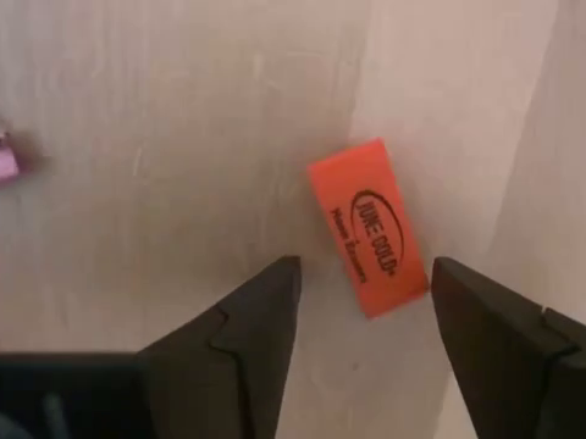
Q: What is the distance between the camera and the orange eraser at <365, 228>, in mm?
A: Roughly 97 millimetres.
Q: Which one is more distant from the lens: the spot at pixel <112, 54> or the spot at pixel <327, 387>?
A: The spot at pixel <327, 387>.
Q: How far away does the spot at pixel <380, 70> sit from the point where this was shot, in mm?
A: Roughly 94 millimetres.
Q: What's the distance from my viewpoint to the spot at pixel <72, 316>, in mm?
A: Roughly 105 millimetres.
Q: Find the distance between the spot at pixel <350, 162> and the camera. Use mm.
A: Roughly 93 millimetres.
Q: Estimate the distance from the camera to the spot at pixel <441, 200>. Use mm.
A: Roughly 104 millimetres.
